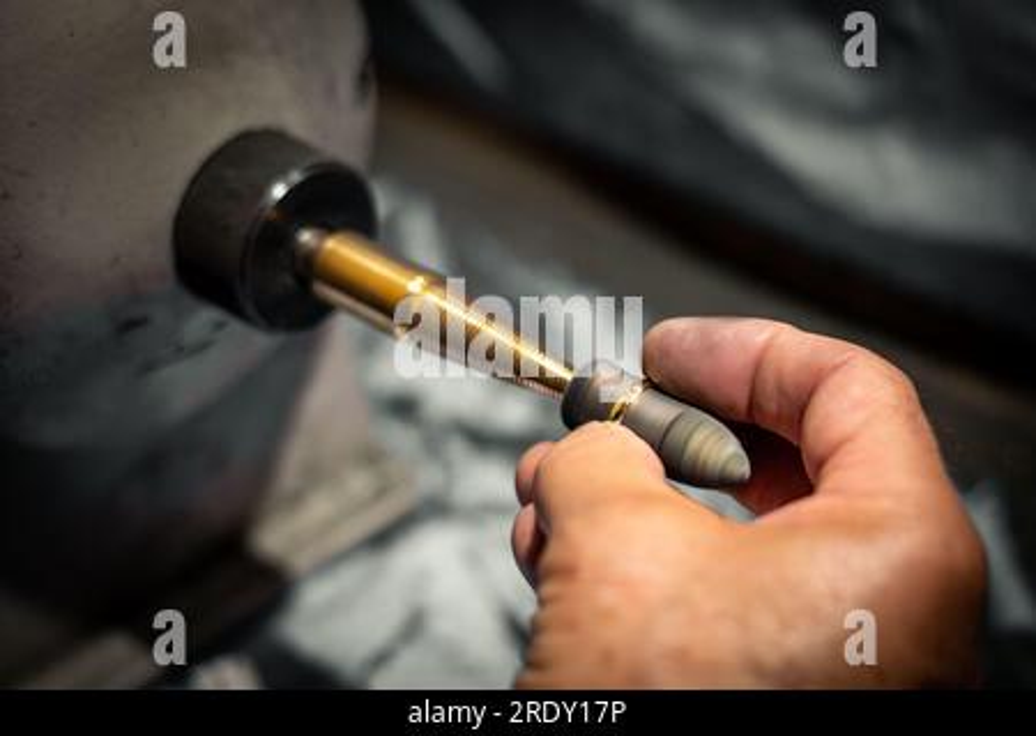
If I'm looking through this camera, how far away is the shiny gold metal at pixel [413, 307]? Answer in inches.
Answer:
11.5 inches
If I'm looking through this camera, how far away is the surface at [399, 619]? Answer in inches.
Answer:
16.1 inches
If I'm looking through this camera, how far away is the surface at [661, 527]? Answer in inches.
Answer:
9.4 inches
If I'm looking through this camera, how far away is the surface at [643, 431]? Answer in inches.
Answer:
10.1 inches
If I'm looking through this camera, how far away is the surface at [178, 470]? Answer in inches.
Answer:
14.3 inches
How far apart are the surface at [643, 431] and the shiny gold metal at pixel [413, 307] in real space, point to point? Answer in inches.
Answer:
2.3 inches
how far between the surface at [661, 527] and the surface at [178, 470]
Answer in inches.
Answer:
6.3 inches
